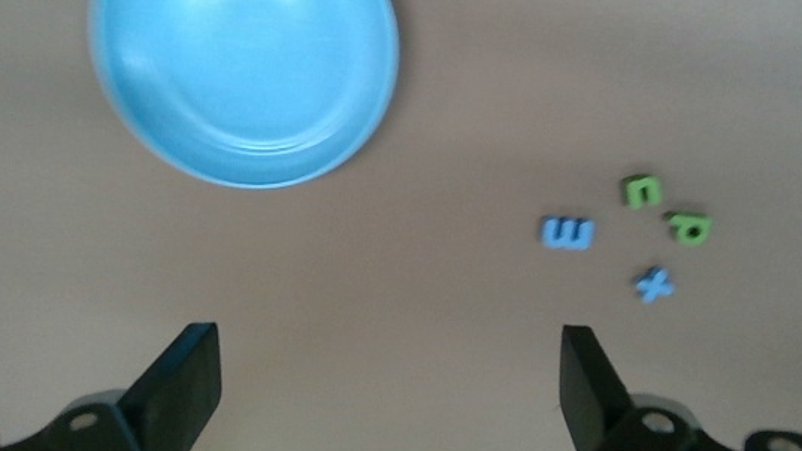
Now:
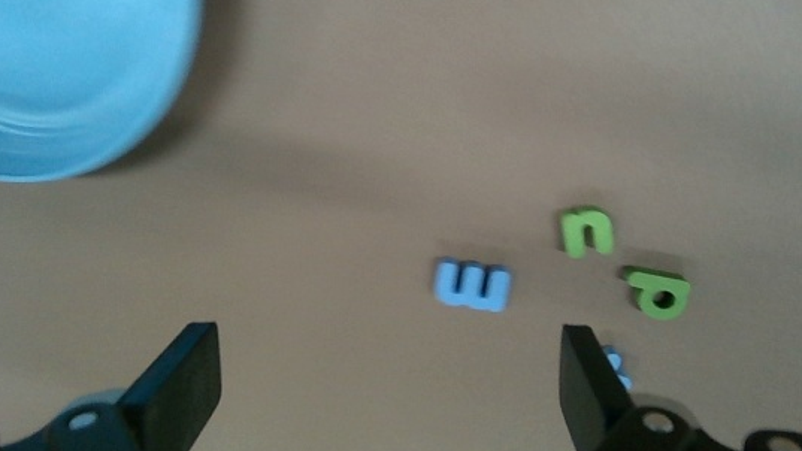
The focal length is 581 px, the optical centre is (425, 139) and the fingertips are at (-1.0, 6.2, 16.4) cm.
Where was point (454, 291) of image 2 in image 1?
[555, 238]
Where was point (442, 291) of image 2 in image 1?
[547, 239]
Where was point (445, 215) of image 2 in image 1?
[549, 187]
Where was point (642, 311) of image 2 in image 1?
[680, 240]
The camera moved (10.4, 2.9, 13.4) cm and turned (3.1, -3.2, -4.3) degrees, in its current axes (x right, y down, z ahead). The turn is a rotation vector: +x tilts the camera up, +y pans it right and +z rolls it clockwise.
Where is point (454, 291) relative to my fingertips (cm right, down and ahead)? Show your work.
In image 1: (555, 238)
Lens distortion: small
With the camera's turn undone = (555, 238) rotated by (-3.1, 3.2, 4.3) degrees = (582, 283)
Parallax in x = 582 − 454 = 128 px
Pixels from centre = 582 − 425 = 157 px
Depth = (focal length × move right − pixels from centre × move ahead) / parallax = (581 × 10.4 − 157 × 13.4) / 128 = (6042.4 − 2103.8) / 128 = 3938.6 / 128 = 30.8 cm
Right of the camera = (x − centre x) × depth / focal length = (454 − 425) × 30.8 / 581 = 1.5 cm
Down from the camera = (y − centre y) × depth / focal length = (291 − 139) × 30.8 / 581 = 8.1 cm
Offset = (right, down, depth) − fingertips = (1.5, 8.1, 30.8) − (-1.0, 6.2, 16.4) = (2.5, 1.9, 14.4) cm
Between the fingers? no
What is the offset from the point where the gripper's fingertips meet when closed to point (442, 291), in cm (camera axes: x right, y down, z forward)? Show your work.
In image 1: (547, 239)
Lens distortion: small
With the camera's turn undone = (547, 239) rotated by (-3.1, 3.2, 4.3) degrees = (574, 284)
Parallax in x = 574 − 442 = 132 px
Pixels from centre = 574 − 425 = 149 px
Depth = (focal length × move right − pixels from centre × move ahead) / parallax = (581 × 10.4 − 149 × 13.4) / 132 = (6042.4 − 1996.6) / 132 = 4045.8 / 132 = 30.7 cm
Right of the camera = (x − centre x) × depth / focal length = (442 − 425) × 30.7 / 581 = 0.9 cm
Down from the camera = (y − centre y) × depth / focal length = (291 − 139) × 30.7 / 581 = 8.0 cm
Offset = (right, down, depth) − fingertips = (0.9, 8.0, 30.7) − (-1.0, 6.2, 16.4) = (1.9, 1.8, 14.3) cm
Between the fingers? no
